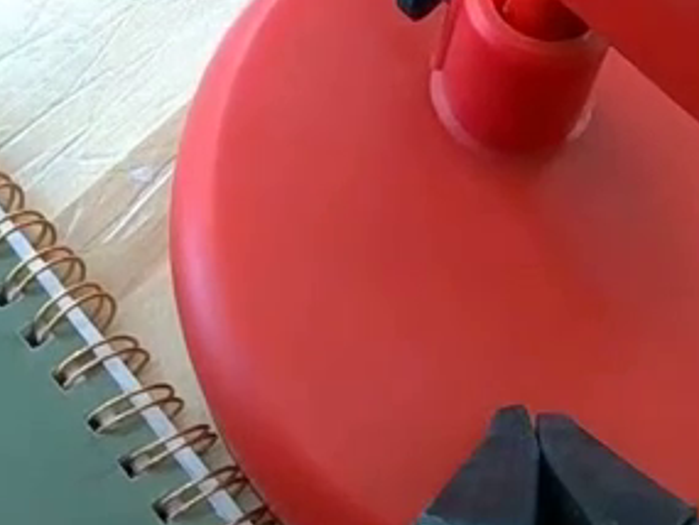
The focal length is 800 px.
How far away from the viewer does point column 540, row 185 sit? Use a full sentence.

The camera sees point column 540, row 185 at a depth of 0.134m.

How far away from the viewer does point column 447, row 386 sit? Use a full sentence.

The camera sees point column 447, row 386 at a depth of 0.121m.

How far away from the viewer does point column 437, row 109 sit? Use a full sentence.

The camera sees point column 437, row 109 at a depth of 0.137m.

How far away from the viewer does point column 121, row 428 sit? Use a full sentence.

The camera sees point column 121, row 428 at a depth of 0.137m.

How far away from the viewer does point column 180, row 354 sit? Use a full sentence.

The camera sees point column 180, row 354 at a depth of 0.143m.

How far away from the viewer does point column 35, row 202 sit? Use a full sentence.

The camera sees point column 35, row 202 at a depth of 0.151m.

